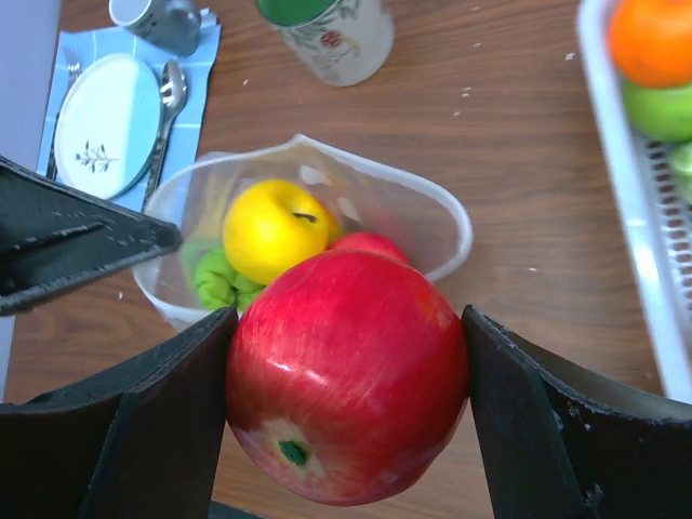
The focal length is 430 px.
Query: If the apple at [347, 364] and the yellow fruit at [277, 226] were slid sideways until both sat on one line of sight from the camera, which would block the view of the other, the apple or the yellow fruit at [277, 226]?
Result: the apple
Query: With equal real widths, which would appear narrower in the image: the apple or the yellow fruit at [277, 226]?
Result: the yellow fruit
